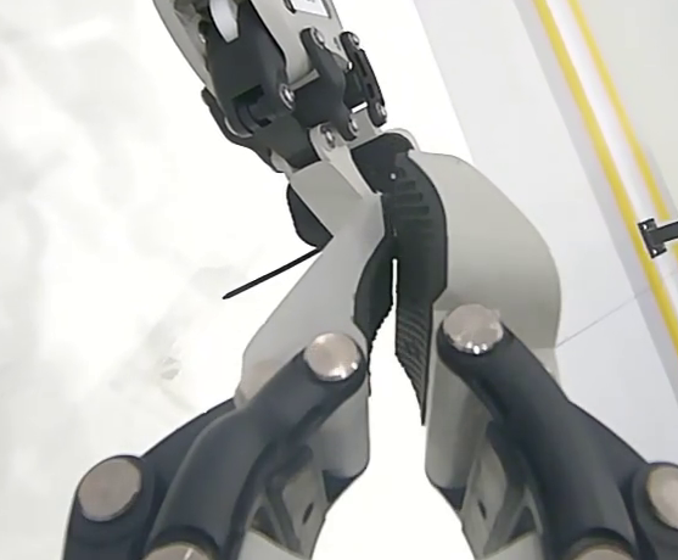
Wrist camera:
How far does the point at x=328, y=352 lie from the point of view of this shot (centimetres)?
9.1 centimetres.

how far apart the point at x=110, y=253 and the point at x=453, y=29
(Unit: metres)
1.458 metres.

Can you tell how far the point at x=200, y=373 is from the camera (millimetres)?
383 millimetres.

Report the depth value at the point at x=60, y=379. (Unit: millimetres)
339 millimetres.

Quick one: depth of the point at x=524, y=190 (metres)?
1.646 metres.

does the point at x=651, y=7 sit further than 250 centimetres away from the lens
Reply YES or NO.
NO.

